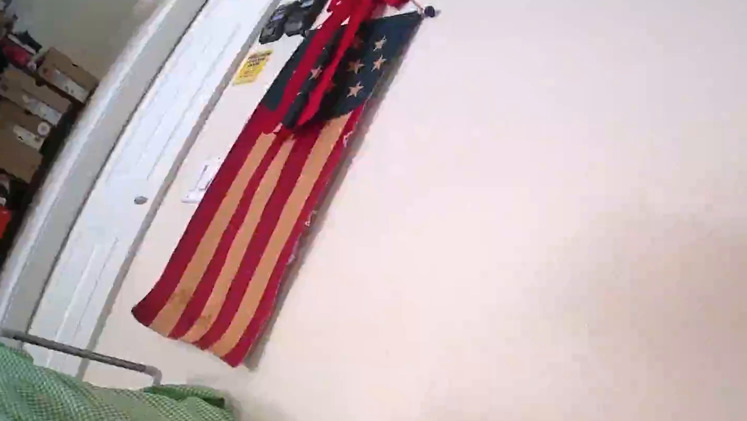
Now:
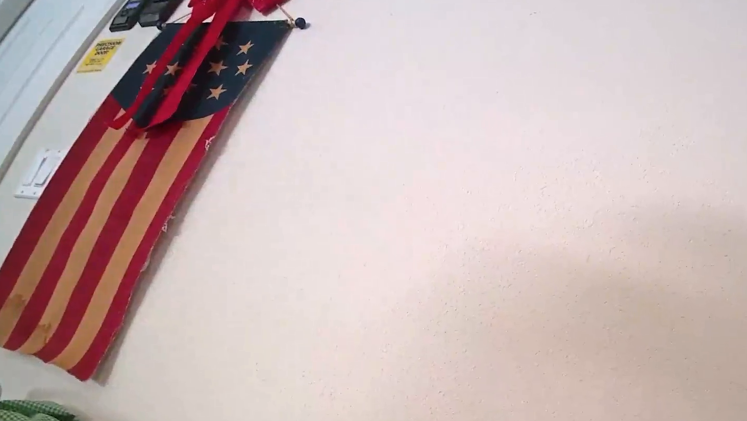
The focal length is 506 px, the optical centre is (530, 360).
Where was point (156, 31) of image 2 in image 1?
[300, 39]
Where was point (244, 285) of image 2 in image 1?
[376, 275]
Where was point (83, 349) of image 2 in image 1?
[236, 337]
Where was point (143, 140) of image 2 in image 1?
[290, 141]
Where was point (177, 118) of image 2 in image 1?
[320, 118]
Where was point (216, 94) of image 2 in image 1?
[354, 91]
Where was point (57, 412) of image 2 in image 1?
[207, 396]
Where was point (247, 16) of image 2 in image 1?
[381, 13]
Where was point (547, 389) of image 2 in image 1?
[680, 382]
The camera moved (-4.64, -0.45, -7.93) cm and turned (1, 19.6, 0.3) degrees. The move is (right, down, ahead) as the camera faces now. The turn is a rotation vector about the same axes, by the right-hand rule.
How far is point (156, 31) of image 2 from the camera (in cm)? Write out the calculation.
Same point in image 1: (300, 39)
Lens distortion: too large to triangulate
Depth by eye ≈ 89.5 cm
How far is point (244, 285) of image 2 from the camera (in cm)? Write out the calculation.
Same point in image 1: (376, 275)
Lens distortion: too large to triangulate
Depth by eye ≈ 68.1 cm
